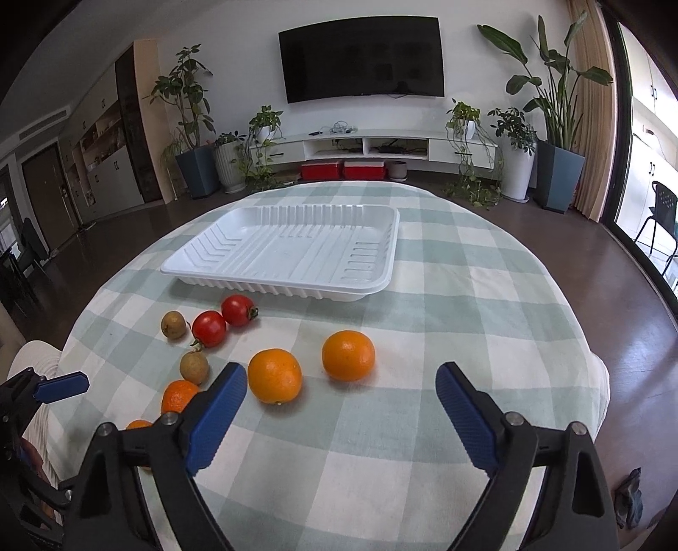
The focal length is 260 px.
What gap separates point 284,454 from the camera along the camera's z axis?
0.14 metres

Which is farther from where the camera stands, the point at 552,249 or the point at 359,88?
the point at 359,88

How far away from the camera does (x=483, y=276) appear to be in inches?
9.70

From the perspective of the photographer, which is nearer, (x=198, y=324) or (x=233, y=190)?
(x=198, y=324)

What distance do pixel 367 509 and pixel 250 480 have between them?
71mm

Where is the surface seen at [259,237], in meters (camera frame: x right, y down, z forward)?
(-0.119, -0.084, 0.366)

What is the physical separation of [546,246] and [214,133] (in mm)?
3309

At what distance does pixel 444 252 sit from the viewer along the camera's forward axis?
28.5cm

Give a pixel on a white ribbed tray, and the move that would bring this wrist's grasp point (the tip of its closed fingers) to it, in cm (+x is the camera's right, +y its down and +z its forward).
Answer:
(297, 246), offset (-5.6, -9.7, 19.8)

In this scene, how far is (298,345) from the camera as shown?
0.20 meters

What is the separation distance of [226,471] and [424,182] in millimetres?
2354

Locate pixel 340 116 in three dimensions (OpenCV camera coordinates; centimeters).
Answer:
(-0.1, -168.9, 205.5)

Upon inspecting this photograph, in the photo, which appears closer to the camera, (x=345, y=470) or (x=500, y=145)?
(x=345, y=470)

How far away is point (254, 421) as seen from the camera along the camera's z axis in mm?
154

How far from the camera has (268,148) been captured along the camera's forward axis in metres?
2.09

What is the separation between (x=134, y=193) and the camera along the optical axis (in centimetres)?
254.0

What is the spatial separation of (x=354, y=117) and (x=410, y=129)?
21.11 inches

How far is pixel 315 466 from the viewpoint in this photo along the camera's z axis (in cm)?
12.8
